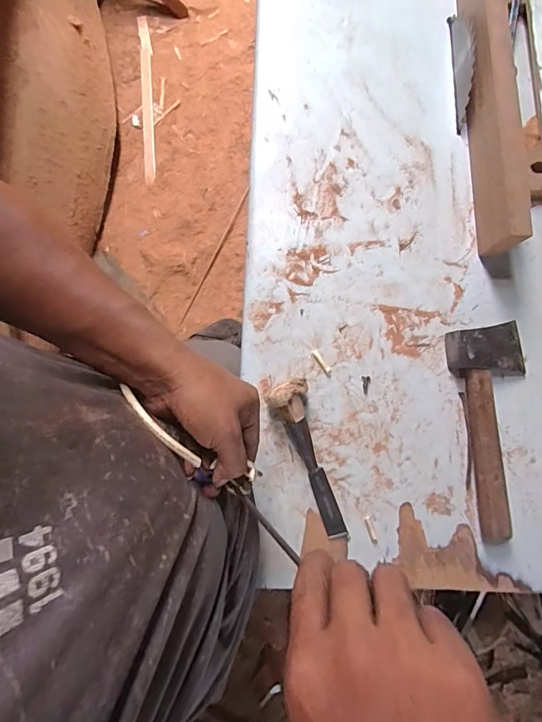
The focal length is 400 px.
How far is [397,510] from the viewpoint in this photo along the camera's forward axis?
1.825 feet

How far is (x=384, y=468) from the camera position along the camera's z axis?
563 mm

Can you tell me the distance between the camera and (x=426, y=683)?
19.2 cm

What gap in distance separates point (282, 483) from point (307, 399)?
4.52 inches

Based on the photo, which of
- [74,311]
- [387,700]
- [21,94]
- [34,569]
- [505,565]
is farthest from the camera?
[21,94]

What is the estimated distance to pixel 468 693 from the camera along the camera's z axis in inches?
7.50

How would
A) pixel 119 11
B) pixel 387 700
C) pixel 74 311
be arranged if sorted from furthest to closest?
pixel 119 11, pixel 74 311, pixel 387 700

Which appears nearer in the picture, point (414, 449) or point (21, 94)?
point (414, 449)

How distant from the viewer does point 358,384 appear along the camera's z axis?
566 mm

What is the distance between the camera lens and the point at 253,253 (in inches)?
22.66

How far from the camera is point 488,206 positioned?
490 mm

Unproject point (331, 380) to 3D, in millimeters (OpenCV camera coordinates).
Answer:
(88, 19, 568)

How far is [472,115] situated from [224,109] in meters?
1.129

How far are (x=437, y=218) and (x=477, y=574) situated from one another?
483 mm

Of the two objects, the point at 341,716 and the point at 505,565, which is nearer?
the point at 341,716

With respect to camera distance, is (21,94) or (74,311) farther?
(21,94)

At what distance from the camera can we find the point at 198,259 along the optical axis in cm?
133.7

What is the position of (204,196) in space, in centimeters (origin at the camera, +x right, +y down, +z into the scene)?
(-23.4, -60.6, 135.1)

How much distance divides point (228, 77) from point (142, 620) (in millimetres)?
1674

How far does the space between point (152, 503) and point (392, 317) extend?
1.340 ft

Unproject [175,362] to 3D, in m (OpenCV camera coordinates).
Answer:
(-0.077, -0.005, 0.336)

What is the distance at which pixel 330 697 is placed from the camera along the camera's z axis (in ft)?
0.650

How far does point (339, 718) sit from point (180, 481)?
0.183 m
